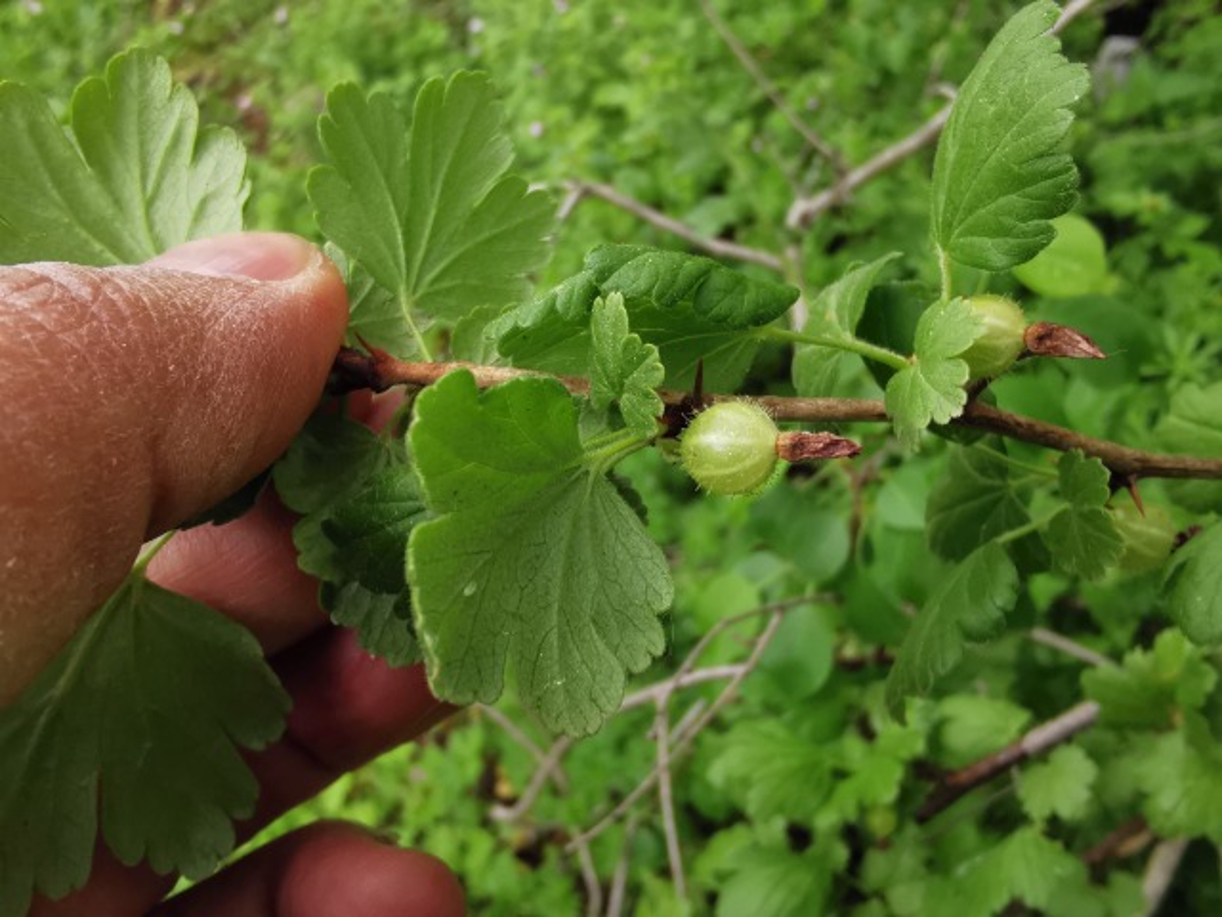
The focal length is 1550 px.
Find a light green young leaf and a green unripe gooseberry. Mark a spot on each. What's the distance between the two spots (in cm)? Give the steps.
Light green young leaf: at (527, 554), depth ≈ 14.3 cm
Green unripe gooseberry: at (730, 447), depth ≈ 13.6 cm
Gap in the image plane ≈ 2.1 cm
Depth gap = 14.3 − 13.6 = 0.7 cm
Straight-line distance = √(gap in the image plane² + depth gap²) = √(2.1² + 0.7²) = 2.2 cm
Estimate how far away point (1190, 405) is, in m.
0.17
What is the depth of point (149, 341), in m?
0.15
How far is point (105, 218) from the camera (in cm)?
16.9
